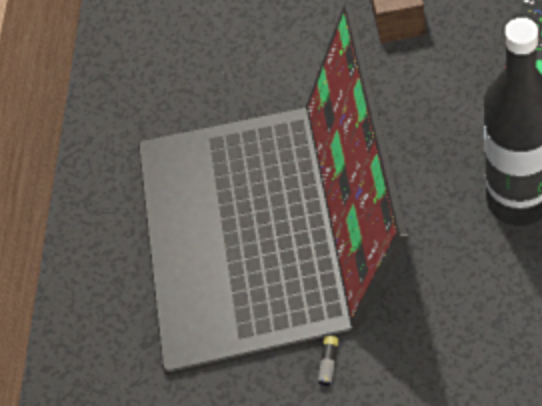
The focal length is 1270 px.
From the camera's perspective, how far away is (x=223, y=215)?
4.800 ft

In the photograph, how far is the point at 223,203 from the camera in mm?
1471

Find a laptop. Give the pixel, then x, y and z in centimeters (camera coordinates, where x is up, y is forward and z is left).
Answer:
(273,221), at (-2.0, 145.0, -0.3)

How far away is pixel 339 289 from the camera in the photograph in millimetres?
1392

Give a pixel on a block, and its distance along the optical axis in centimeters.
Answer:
(397, 7), 152.7 centimeters

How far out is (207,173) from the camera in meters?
1.498

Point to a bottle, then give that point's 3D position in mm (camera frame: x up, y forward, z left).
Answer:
[521, 133], at (69, 1254, -247)

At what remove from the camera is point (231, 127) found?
1.527 m

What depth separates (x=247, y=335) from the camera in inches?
54.32
